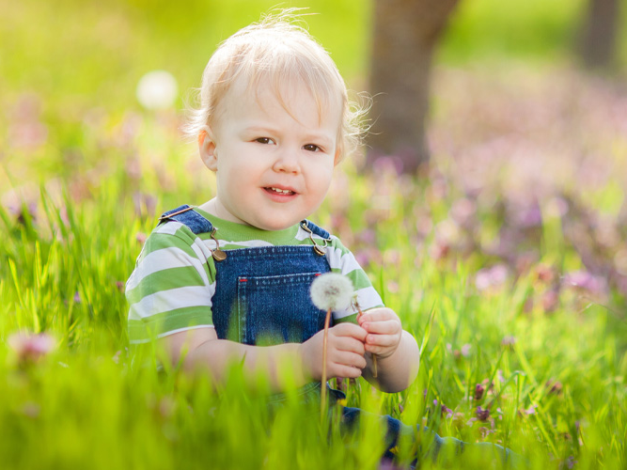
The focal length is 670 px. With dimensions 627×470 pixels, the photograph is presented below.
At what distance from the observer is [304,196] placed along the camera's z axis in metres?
2.22

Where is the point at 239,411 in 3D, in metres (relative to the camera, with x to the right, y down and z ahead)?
(-0.18, 0.43, 1.63)

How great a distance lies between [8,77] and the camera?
25.4 ft

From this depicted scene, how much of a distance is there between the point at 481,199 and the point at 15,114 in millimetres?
4408

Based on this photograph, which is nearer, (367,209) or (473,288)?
(473,288)

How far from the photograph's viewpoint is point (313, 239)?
2.39 m

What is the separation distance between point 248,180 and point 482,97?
10.3 m

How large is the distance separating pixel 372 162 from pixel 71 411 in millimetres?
5042

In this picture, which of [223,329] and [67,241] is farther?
[67,241]

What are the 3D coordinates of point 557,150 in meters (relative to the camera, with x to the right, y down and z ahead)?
(3.07, -1.06, 8.47)

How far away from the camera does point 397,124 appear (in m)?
6.44

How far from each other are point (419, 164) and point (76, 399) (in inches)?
205

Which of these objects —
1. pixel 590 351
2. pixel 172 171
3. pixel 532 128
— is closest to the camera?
pixel 590 351

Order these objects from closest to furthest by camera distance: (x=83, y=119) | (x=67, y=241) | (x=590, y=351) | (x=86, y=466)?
1. (x=86, y=466)
2. (x=67, y=241)
3. (x=590, y=351)
4. (x=83, y=119)

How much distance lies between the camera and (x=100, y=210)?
10.5 feet

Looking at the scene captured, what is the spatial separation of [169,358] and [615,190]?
19.3 feet

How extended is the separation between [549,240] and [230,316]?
3814 mm

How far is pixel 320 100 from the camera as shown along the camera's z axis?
2.18m

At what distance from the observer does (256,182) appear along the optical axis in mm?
2151

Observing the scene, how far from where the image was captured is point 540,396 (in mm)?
2652

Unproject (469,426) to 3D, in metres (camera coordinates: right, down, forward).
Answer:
(0.52, 0.64, 2.25)

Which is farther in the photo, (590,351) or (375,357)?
(590,351)

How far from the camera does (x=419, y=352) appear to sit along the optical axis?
231 cm
